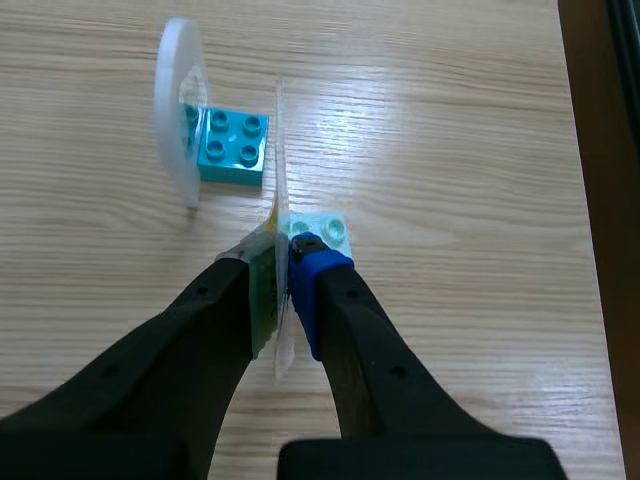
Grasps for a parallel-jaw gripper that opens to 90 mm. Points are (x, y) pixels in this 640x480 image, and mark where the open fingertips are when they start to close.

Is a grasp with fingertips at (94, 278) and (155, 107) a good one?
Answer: No

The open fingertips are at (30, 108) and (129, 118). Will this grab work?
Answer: No

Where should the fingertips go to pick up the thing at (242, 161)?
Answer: [[172, 196], [207, 30]]

